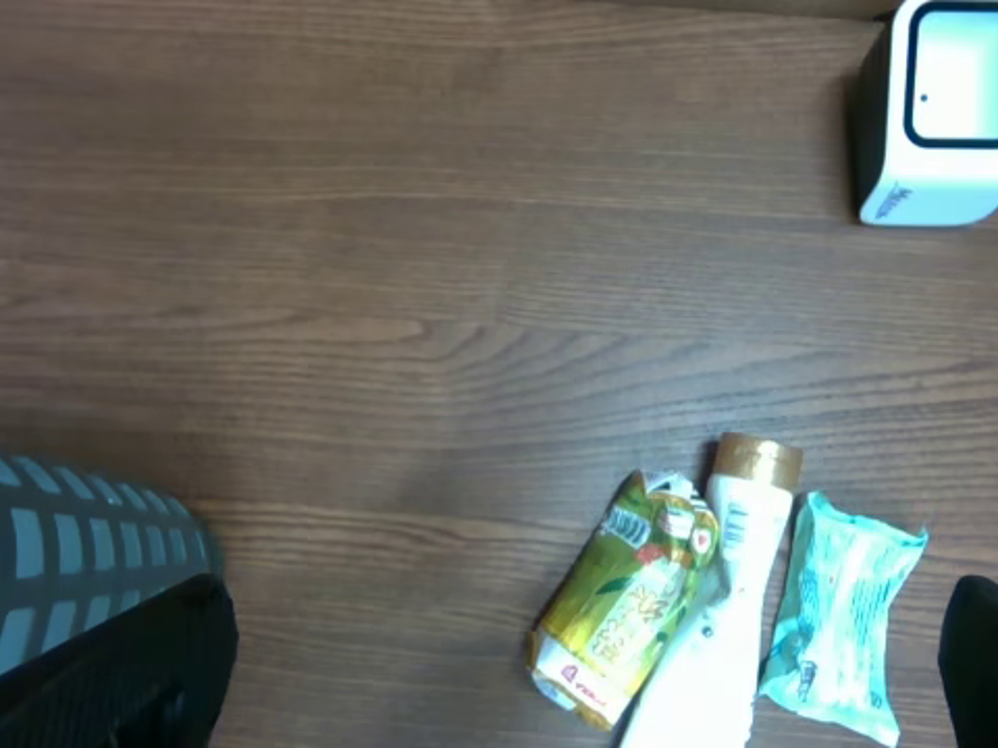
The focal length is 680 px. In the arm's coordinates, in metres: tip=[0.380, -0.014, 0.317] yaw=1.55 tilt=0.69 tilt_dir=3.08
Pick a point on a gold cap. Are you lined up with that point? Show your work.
Gold cap: at (751, 458)
Spot straight below the gripper: (555, 555)
Gap right in the picture ~ 0.108 m
Gap up in the picture ~ 0.054 m
Picture right, in the arm's axes = (cos(yaw), sin(yaw)) = (cos(1.55), sin(1.55)) = (0.021, 1.000)
Picture up, in the arm's axes = (-sin(yaw), cos(yaw)) = (-1.000, 0.021)
Move = gap right * picture right + gap up * picture up = 0.108 * (0.021, 1.000) + 0.054 * (-1.000, 0.021) = (-0.052, 0.109) m
Target = tip + move = (0.380, -0.014) + (-0.052, 0.109) = (0.328, 0.095) m
Length of the move = sqrt((-0.052)**2 + 0.109**2) = 0.121 m
Lined up (within 0.02 m)? 0.121 >= 0.02, so no
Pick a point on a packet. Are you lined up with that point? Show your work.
Packet: at (608, 624)
Spot straight below the gripper: (555, 555)
Gap right in the picture ~ 0.029 m
Gap up in the picture ~ -0.034 m
Picture right, in the arm's axes = (cos(yaw), sin(yaw)) = (cos(1.55), sin(1.55)) = (0.021, 1.000)
Picture up, in the arm's axes = (-sin(yaw), cos(yaw)) = (-1.000, 0.021)
Move = gap right * picture right + gap up * picture up = 0.029 * (0.021, 1.000) + (-0.034) * (-1.000, 0.021) = (0.035, 0.028) m
Target = tip + move = (0.380, -0.014) + (0.035, 0.028) = (0.415, 0.014) m
Length of the move = sqrt(0.035**2 + 0.028**2) = 0.045 m
Lined up (within 0.02 m)? 0.045 >= 0.02, so no
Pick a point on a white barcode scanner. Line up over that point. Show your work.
White barcode scanner: at (944, 86)
Spot straight below the gripper: (555, 555)
Gap right in the picture ~ 0.227 m
Gap up in the picture ~ 0.276 m
Picture right, in the arm's axes = (cos(yaw), sin(yaw)) = (cos(1.55), sin(1.55)) = (0.021, 1.000)
Picture up, in the arm's axes = (-sin(yaw), cos(yaw)) = (-1.000, 0.021)
Move = gap right * picture right + gap up * picture up = 0.227 * (0.021, 1.000) + 0.276 * (-1.000, 0.021) = (-0.271, 0.233) m
Target = tip + move = (0.380, -0.014) + (-0.271, 0.233) = (0.109, 0.219) m
Length of the move = sqrt((-0.271)**2 + 0.233**2) = 0.357 m
Lined up to begin with (within 0.02 m)? 0.357 >= 0.02, so no
